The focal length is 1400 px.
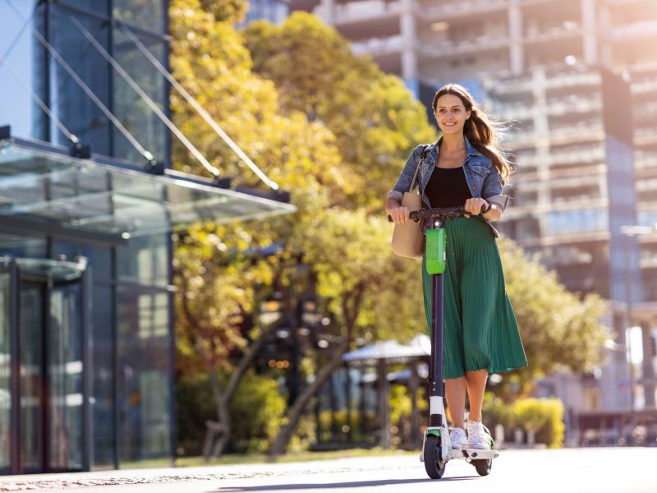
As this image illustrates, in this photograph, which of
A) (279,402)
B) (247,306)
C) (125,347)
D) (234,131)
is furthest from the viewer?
(279,402)

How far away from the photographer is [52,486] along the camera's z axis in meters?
7.01

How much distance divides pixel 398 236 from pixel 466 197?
15.9 inches

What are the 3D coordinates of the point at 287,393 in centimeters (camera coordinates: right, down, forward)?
(-122, 432, 4116)

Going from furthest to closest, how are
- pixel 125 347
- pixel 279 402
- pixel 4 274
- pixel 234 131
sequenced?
pixel 279 402 → pixel 234 131 → pixel 125 347 → pixel 4 274

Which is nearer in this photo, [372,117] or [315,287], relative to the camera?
[315,287]

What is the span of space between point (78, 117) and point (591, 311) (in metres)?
23.2

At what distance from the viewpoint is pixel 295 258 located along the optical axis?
3044 cm

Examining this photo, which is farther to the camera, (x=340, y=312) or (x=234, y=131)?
(x=340, y=312)

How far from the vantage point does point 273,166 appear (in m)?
24.4

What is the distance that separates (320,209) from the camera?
26.1 metres

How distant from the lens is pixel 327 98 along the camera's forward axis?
38.6 metres

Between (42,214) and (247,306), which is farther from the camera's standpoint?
(247,306)

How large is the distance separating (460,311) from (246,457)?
82.7 feet

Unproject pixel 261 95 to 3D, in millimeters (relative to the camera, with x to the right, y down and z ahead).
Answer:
(-1250, -2814, 26078)

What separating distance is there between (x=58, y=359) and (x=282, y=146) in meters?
9.20

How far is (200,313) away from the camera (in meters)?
28.8

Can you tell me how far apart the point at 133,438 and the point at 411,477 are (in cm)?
1237

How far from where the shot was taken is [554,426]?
42.9 meters

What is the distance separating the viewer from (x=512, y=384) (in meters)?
40.4

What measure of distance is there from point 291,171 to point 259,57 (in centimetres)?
1668

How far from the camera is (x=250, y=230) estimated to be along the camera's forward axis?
81.6ft

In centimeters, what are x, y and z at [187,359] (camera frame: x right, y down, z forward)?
(-366, 294, 3631)
